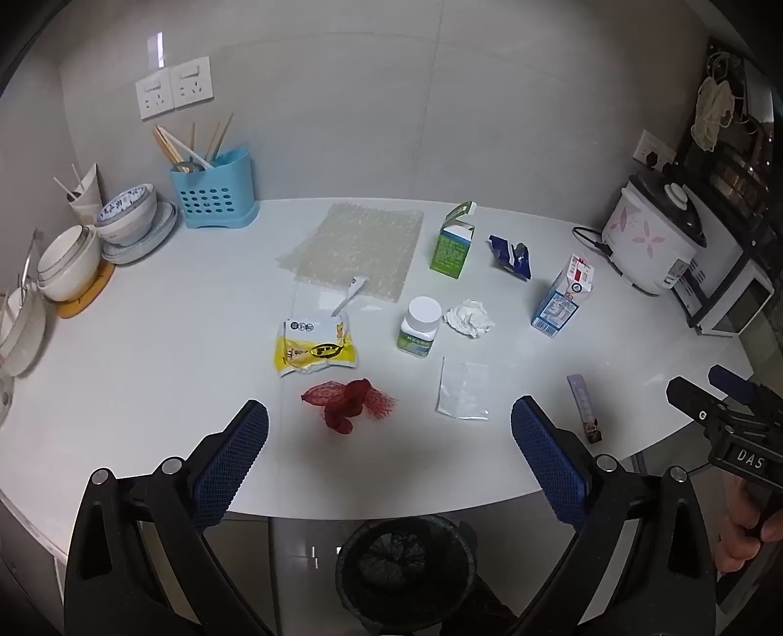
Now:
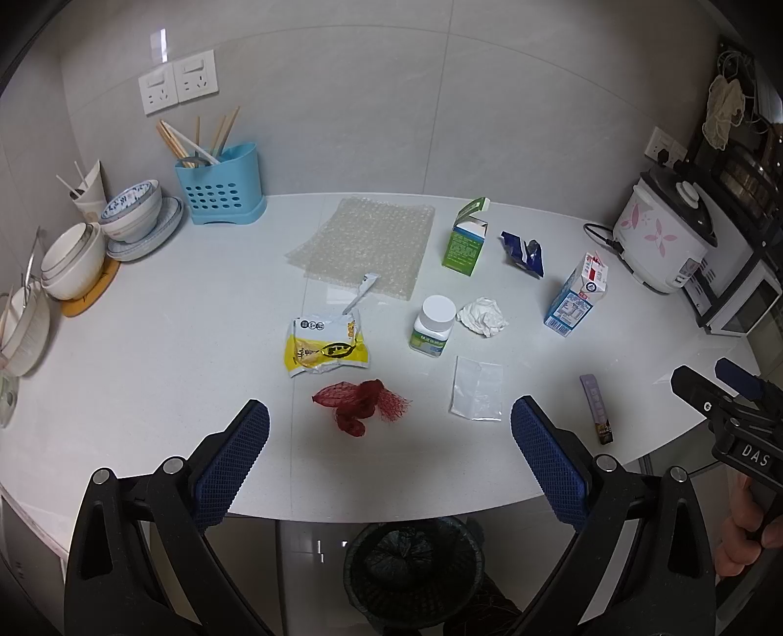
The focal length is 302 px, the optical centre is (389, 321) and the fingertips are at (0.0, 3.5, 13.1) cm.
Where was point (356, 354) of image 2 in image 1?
[344, 355]
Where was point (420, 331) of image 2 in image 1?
[406, 332]
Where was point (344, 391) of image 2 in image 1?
[332, 390]
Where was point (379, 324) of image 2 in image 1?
[366, 325]
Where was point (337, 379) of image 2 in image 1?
[325, 379]
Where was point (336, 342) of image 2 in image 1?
[325, 342]
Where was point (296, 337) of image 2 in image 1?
[286, 338]
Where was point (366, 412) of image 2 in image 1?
[354, 410]
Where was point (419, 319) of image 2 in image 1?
[405, 320]
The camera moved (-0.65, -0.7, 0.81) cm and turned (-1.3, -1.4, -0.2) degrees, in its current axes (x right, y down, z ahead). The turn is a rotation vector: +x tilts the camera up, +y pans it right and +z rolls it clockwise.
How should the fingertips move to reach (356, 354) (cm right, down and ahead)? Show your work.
Same point in image 1: (344, 355)
Lens distortion: small
Corrected for the turn = (344, 355) rotated by (1.3, 1.4, 0.2) degrees = (352, 348)
Parallax in y = 348 − 354 = -6 px, too small to triangulate
Estimated depth ≈ 33.7 cm
Right of the camera = (x − centre x) × depth / focal length = (356 − 389) × 33.7 / 302 = -3.7 cm
Down from the camera = (y − centre y) × depth / focal length = (354 − 321) × 33.7 / 302 = 3.7 cm
From the fingertips = (right, down, depth) − fingertips = (-3.7, 3.7, 33.7) − (0.0, 3.5, 13.1) = (-3.7, 0.2, 20.6) cm
Would closing now pinch that exact spot? no
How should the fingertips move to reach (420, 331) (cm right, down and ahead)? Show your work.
Same point in image 1: (406, 332)
Lens distortion: small
Corrected for the turn = (406, 332) rotated by (1.3, 1.4, 0.2) degrees = (413, 325)
Parallax in x = 413 − 420 = -7 px, too small to triangulate
Estimated depth ≈ 32.9 cm
Right of the camera = (x − centre x) × depth / focal length = (420 − 389) × 32.9 / 302 = 3.4 cm
Down from the camera = (y − centre y) × depth / focal length = (331 − 321) × 32.9 / 302 = 1.1 cm
From the fingertips = (right, down, depth) − fingertips = (3.4, 1.1, 32.9) − (0.0, 3.5, 13.1) = (3.4, -2.4, 19.8) cm
Would closing now pinch that exact spot? no
